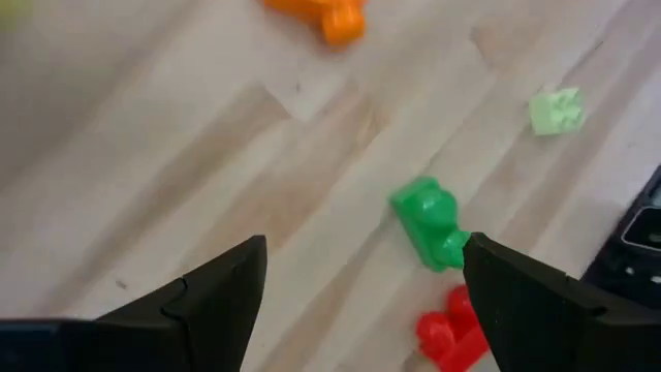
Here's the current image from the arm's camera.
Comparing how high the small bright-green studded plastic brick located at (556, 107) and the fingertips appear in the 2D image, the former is higher.
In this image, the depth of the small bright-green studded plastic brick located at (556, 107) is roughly 0.258 m.
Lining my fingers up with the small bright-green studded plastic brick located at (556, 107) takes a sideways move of 0.162 m to the right.
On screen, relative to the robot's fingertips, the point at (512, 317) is lower.
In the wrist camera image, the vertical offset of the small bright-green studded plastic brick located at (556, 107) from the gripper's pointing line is 0.027 m up.
